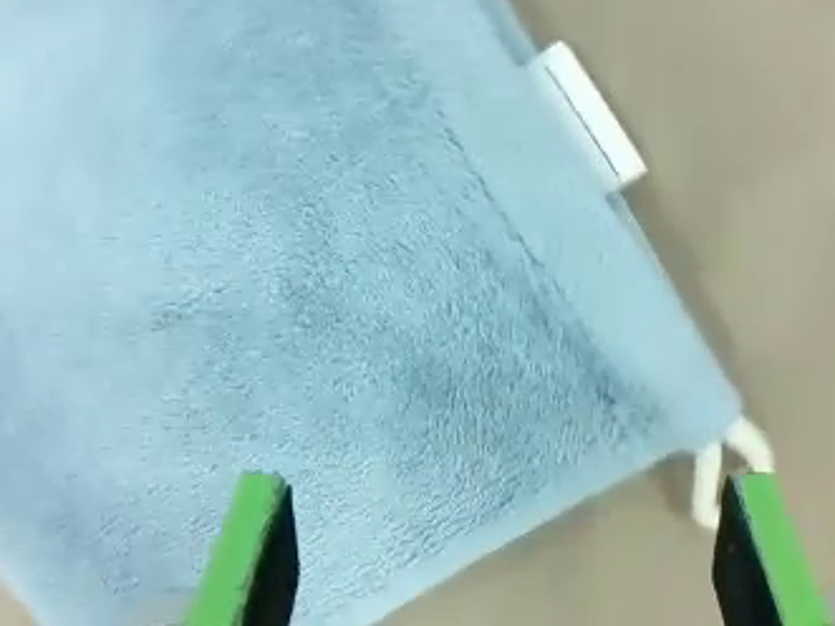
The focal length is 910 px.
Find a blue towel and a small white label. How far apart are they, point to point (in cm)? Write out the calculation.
Blue towel: at (160, 170), depth ≈ 17.9 cm
Small white label: at (573, 94), depth ≈ 17.8 cm
Difference in the image plane ≈ 8.6 cm
Depth difference = 17.9 - 17.8 = 0.1 cm
Total distance = √(difference in the image plane² + depth difference²) = √(8.6² + 0.1²) = 8.6 cm
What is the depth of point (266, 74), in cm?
17.6
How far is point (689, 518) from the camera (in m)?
0.198
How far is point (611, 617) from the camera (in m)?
0.203
